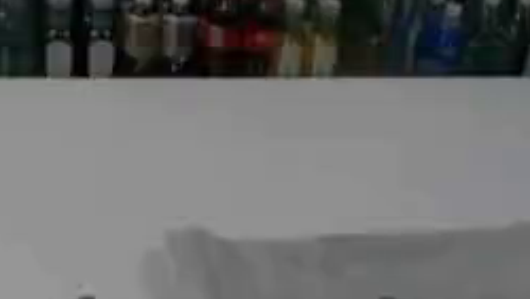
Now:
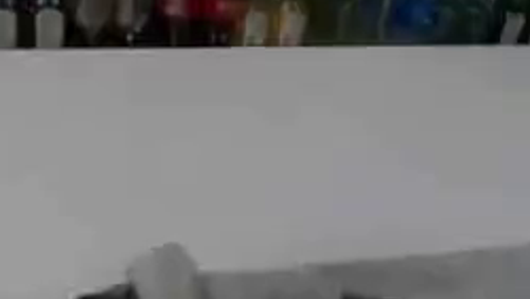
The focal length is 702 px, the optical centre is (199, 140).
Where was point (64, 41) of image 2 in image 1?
[114, 70]
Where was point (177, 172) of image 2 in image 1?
[224, 172]
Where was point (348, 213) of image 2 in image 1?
[354, 204]
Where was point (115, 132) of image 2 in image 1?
[177, 142]
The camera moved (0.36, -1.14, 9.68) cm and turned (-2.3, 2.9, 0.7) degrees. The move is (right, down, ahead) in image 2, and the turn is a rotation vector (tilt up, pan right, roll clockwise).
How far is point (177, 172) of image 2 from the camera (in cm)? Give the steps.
In image 1: (224, 172)
Lens distortion: small
Without the rotation = (224, 172) rotated by (2.3, -2.9, -0.7) degrees = (189, 144)
Shift in y = 144 − 172 = -28 px
Pixels from centre = 144 − 140 = 4 px
Depth = (focal length × move down − pixels from centre × move ahead) ÷ shift = (702 × (-1.14) − 4 × 9.68) ÷ (-28) = (-800.28 − 38.72) ÷ (-28) = -839 ÷ (-28) = 30.0 cm
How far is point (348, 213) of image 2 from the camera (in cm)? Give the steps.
In image 1: (354, 204)
Lens distortion: small
Without the rotation = (354, 204) rotated by (2.3, -2.9, -0.7) degrees = (317, 174)
Shift in y = 174 − 213 = -39 px
Pixels from centre = 174 − 140 = 34 px
Depth = (focal length × move down − pixels from centre × move ahead) ÷ shift = (702 × (-1.14) − 34 × 9.68) ÷ (-39) = (-800.28 − 329.12) ÷ (-39) = -1129.4 ÷ (-39) = 29.0 cm
